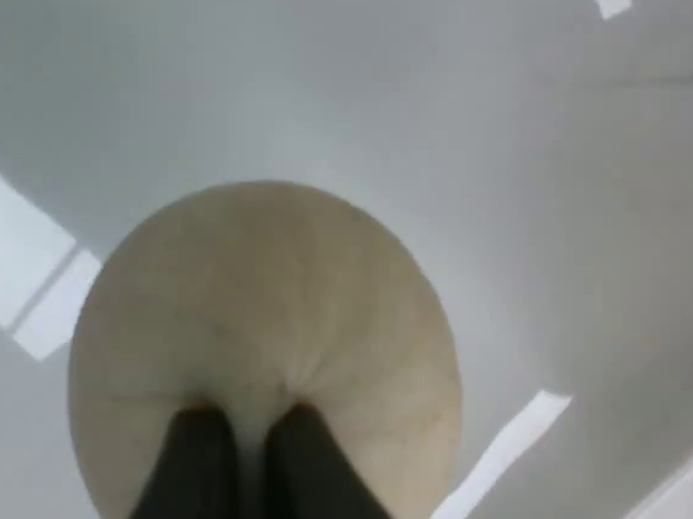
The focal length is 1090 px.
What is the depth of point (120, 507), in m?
0.12
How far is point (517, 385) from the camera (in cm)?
18.2
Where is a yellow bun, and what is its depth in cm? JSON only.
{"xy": [260, 310], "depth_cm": 11.7}
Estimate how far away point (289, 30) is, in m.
0.19
